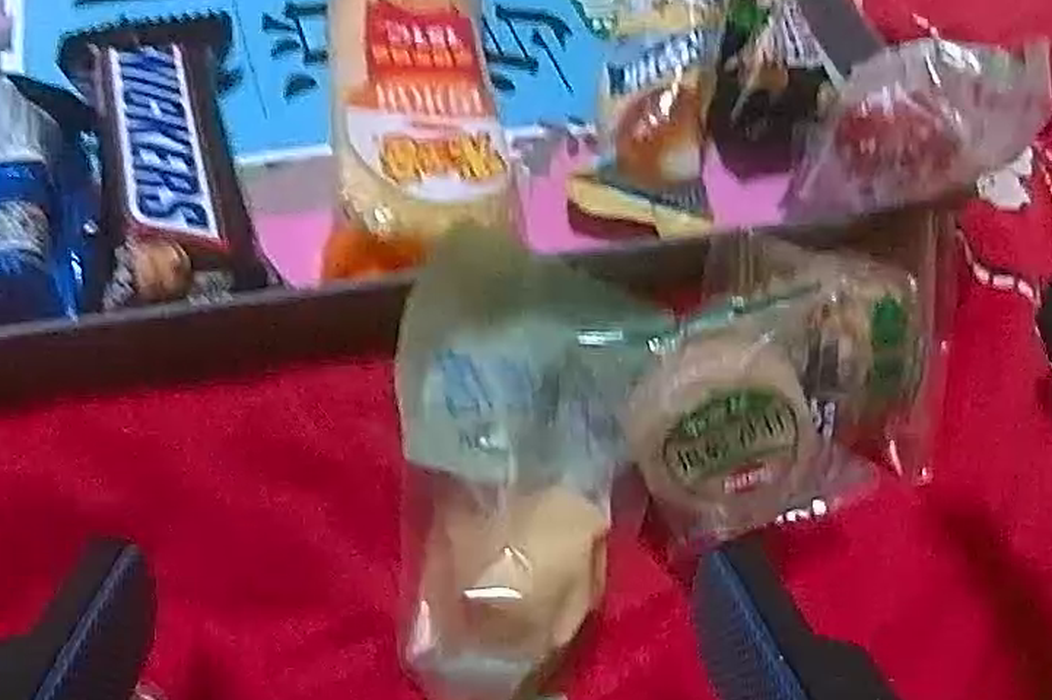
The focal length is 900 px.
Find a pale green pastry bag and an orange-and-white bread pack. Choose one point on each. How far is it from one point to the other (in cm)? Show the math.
Pale green pastry bag: at (502, 465), depth ≈ 14.5 cm
Orange-and-white bread pack: at (415, 111), depth ≈ 18.4 cm
Gap in the image plane ≈ 6.8 cm
Depth gap = 18.4 − 14.5 = 3.9 cm
Straight-line distance = √(gap in the image plane² + depth gap²) = √(6.8² + 3.9²) = 7.8 cm
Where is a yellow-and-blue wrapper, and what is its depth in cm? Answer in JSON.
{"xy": [664, 60], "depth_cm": 20.6}
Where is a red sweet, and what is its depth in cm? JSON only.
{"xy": [917, 131], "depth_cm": 17.9}
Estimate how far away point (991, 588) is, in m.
0.18
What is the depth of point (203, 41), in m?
0.20
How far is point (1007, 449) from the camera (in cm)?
20.3
